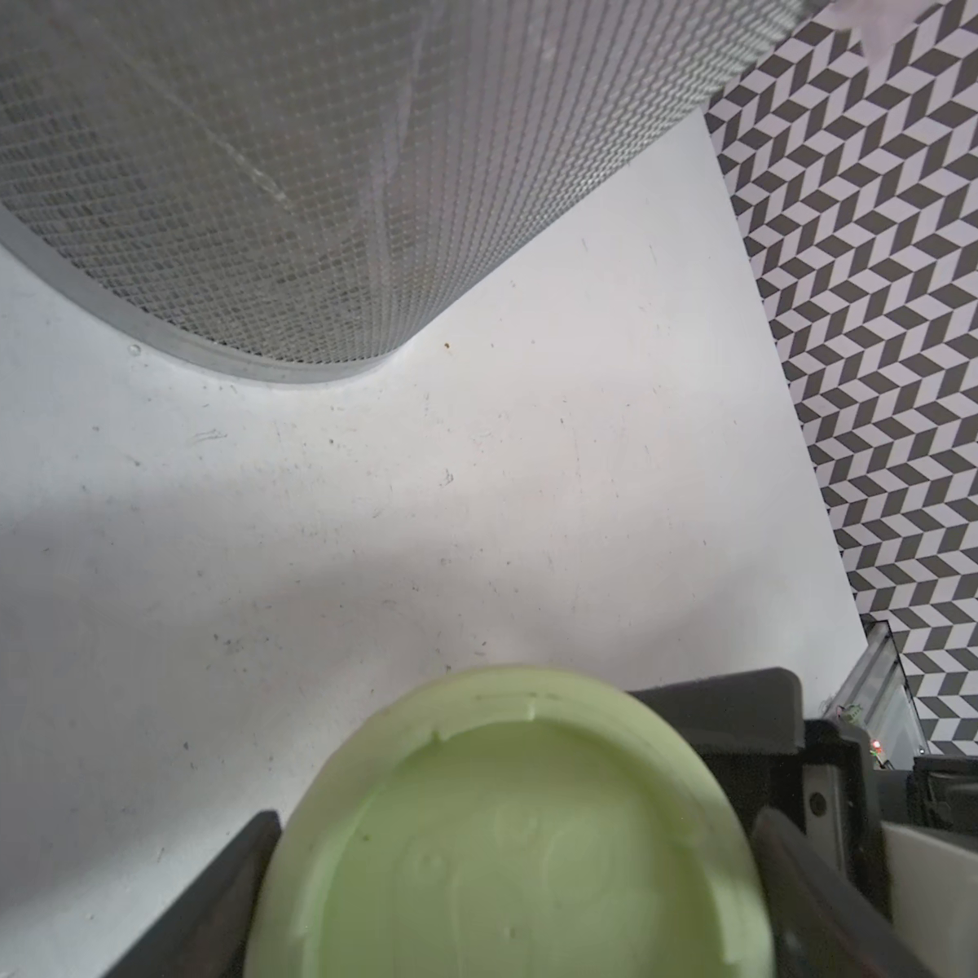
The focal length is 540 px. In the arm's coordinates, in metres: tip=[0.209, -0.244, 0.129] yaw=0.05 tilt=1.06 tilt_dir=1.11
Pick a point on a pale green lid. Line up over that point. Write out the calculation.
Pale green lid: pixel (522, 881)
Going straight down, the gripper lands at: (486, 828)
Offset right in the image ≈ -0.002 m
Offset up in the image ≈ -0.006 m
Image right, in the arm's axes = (cos(yaw), sin(yaw)) = (cos(0.05), sin(0.05)) = (0.999, 0.050)
Image up, in the arm's axes = (-sin(yaw), cos(yaw)) = (-0.050, 0.999)
Move = offset right × image right + offset up × image up = -0.002 × (0.999, 0.050) + (-0.006) × (-0.050, 0.999) = (-0.002, -0.006) m
Target = tip + move = (0.209, -0.244) + (-0.002, -0.006) = (0.207, -0.250) m
Distance to move = √((-0.002)² + (-0.006)²) = 0.006 m
Lined up before moving (within 0.02 m)? 0.006 < 0.02, so yes
